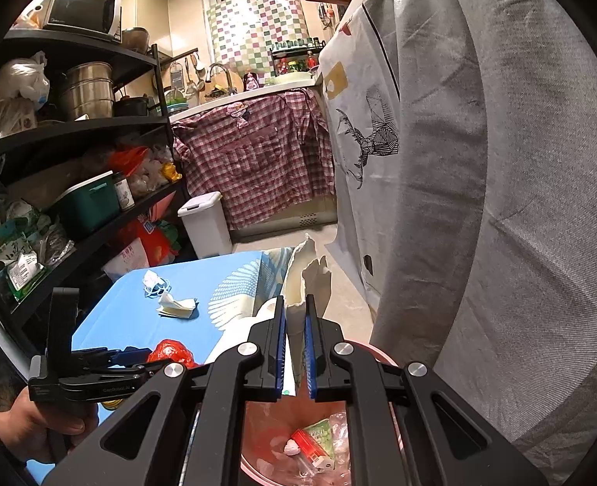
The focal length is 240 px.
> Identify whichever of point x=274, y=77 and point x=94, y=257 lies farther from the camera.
Point x=274, y=77
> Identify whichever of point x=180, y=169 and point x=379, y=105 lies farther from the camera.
Point x=180, y=169
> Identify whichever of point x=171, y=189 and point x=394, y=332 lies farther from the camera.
Point x=171, y=189
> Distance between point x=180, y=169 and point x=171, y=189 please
17.8 cm
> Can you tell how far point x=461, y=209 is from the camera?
20.5 cm
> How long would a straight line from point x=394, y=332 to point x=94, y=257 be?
92.4 cm
